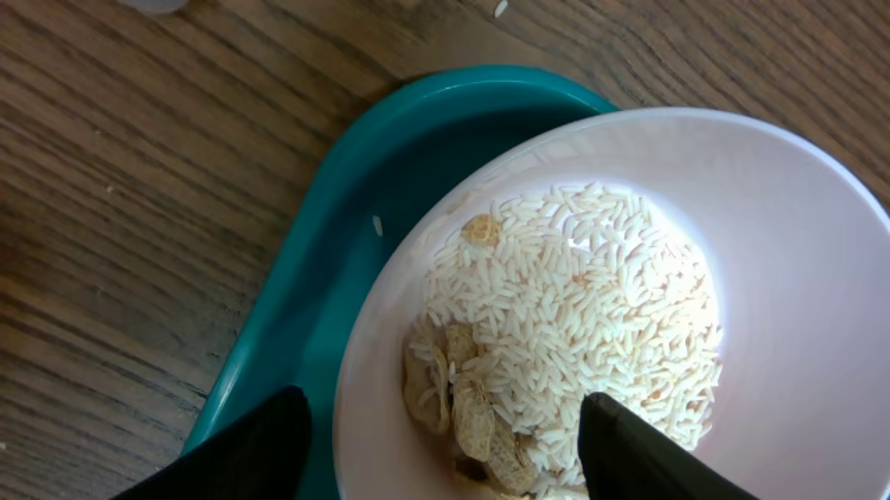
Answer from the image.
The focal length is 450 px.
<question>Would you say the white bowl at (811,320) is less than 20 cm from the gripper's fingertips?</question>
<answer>yes</answer>
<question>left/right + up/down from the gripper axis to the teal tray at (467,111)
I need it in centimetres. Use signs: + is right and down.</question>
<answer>0.6, -5.4</answer>
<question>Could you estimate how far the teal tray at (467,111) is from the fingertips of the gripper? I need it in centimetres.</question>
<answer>7.0</answer>
